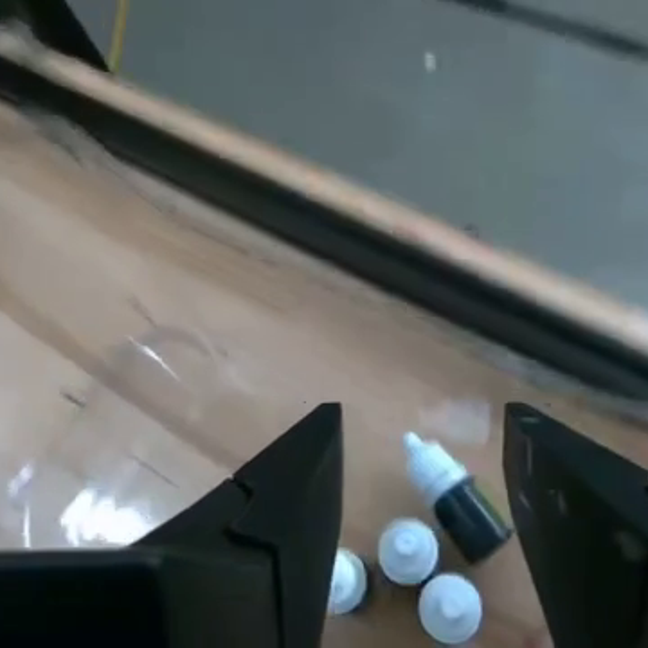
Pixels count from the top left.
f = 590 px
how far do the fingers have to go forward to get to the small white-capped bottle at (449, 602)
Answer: ~2.6 cm
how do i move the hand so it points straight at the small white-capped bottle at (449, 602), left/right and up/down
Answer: 1.0 cm to the right, then 7.0 cm down
